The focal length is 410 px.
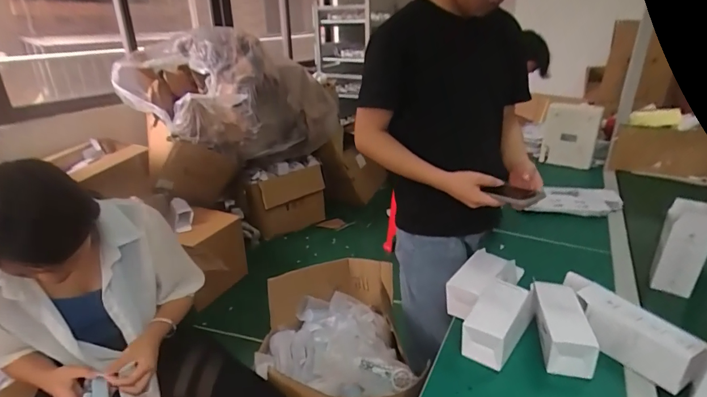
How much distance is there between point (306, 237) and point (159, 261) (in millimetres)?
1750

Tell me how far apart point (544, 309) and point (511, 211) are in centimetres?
54.2

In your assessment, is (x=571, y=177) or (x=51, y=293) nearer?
(x=51, y=293)

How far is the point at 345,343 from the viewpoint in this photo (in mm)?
1185

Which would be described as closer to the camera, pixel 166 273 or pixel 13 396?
pixel 166 273

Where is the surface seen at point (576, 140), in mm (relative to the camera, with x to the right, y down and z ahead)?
(916, -236, 1662)

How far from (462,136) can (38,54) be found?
237.6cm

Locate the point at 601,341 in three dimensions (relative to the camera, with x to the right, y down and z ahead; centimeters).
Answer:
(46.4, 26.7, 75.7)

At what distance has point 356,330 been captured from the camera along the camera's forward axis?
4.059 ft

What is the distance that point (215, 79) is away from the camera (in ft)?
5.599

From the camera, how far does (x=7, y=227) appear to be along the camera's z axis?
0.587m

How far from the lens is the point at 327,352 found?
117.8cm

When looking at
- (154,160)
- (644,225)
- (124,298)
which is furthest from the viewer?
(154,160)

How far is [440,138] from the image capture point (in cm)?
113.1

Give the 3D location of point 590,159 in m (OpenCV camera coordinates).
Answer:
(0.983, -0.163, 1.676)

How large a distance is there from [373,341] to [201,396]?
0.487 m

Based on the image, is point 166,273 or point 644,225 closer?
point 166,273

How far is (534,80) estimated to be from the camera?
213.2 centimetres

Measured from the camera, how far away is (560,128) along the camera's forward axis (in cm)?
168.7

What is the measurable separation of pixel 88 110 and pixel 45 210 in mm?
1910

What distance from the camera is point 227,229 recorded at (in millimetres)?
2151

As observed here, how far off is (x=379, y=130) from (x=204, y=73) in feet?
3.368

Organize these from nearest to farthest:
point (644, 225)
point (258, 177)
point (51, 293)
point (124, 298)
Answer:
point (51, 293), point (124, 298), point (644, 225), point (258, 177)
